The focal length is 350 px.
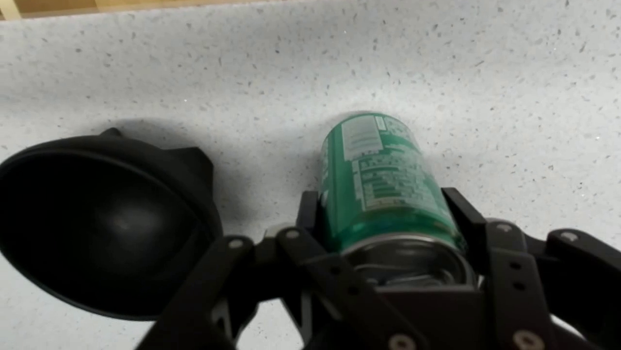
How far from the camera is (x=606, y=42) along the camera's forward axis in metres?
0.18

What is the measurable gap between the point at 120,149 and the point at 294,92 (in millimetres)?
93

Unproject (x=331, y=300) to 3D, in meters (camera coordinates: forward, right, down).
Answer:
(0.081, 0.004, 0.030)

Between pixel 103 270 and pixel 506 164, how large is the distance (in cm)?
26.2

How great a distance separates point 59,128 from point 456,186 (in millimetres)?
252

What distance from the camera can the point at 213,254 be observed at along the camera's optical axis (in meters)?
0.11

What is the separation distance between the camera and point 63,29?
188 mm

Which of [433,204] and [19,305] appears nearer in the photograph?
[433,204]

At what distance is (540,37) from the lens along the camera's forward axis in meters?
0.18

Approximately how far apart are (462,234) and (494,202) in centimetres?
11.1

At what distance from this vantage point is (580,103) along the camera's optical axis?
19.3 cm

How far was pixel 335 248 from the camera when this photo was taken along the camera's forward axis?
0.13 m

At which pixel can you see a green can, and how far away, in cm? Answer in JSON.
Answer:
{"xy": [383, 170], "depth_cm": 14.7}

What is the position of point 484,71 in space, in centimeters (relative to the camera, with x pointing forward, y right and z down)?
(18.7, 9.0, -5.2)

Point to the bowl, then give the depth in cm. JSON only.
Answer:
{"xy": [160, 158], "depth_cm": 17.5}

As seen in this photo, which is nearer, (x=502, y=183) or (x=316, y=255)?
(x=316, y=255)

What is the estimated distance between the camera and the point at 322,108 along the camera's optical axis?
0.667ft

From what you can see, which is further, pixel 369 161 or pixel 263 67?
pixel 263 67

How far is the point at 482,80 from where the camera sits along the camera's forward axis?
0.19 metres
